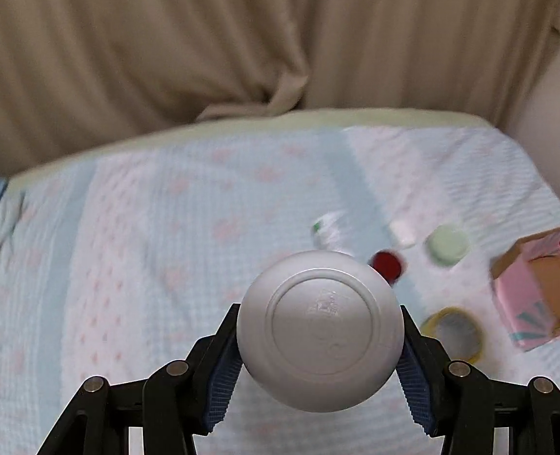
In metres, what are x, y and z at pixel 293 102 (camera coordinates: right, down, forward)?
(0.028, -0.321, 0.731)

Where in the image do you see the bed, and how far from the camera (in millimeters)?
[134, 239], 481 millimeters

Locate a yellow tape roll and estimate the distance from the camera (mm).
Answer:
(453, 334), 363 mm

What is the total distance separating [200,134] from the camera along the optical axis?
26.50 inches

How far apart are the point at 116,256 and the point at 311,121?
51.8cm

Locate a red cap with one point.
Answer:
[386, 265]

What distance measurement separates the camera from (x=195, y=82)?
0.69 m

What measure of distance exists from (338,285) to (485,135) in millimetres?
847

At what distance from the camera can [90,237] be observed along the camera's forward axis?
0.48 metres

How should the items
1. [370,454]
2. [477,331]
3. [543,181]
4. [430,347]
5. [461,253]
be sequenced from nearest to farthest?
1. [430,347]
2. [370,454]
3. [477,331]
4. [461,253]
5. [543,181]

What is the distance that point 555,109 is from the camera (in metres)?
0.63

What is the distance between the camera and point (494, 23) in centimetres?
59.9

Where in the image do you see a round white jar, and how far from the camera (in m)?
(320,330), 0.090 m

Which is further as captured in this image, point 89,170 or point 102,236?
point 89,170

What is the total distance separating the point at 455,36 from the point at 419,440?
0.99m

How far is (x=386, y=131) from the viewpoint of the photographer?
66.0 centimetres

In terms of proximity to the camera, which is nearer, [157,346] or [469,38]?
[157,346]

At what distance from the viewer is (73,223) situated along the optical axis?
50.6 cm

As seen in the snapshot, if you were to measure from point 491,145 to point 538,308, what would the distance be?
0.51 metres

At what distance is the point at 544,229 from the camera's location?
0.48m

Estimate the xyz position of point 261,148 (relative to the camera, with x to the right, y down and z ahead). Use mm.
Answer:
(-41, -165, 621)
